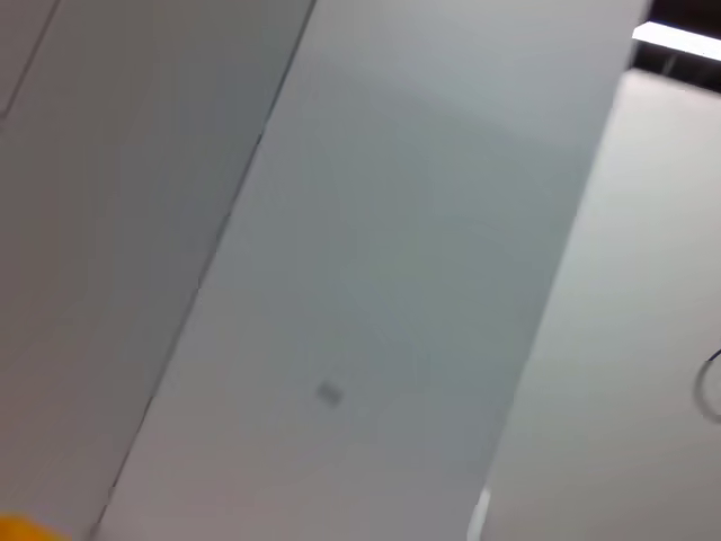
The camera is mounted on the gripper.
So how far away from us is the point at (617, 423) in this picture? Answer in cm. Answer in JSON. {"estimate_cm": 277.1}
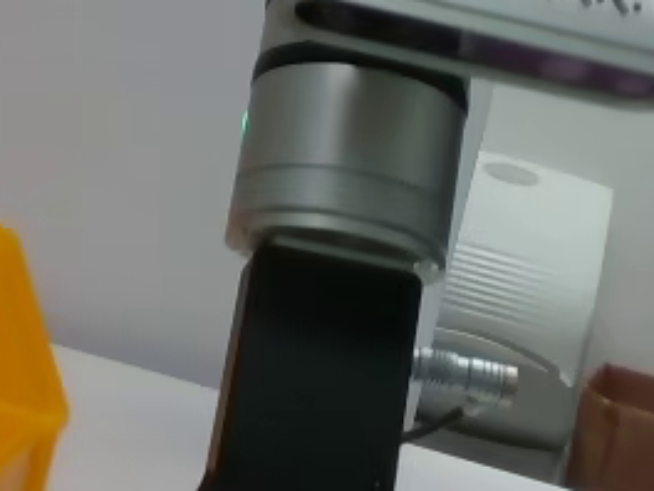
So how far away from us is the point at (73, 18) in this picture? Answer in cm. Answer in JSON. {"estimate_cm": 87.2}
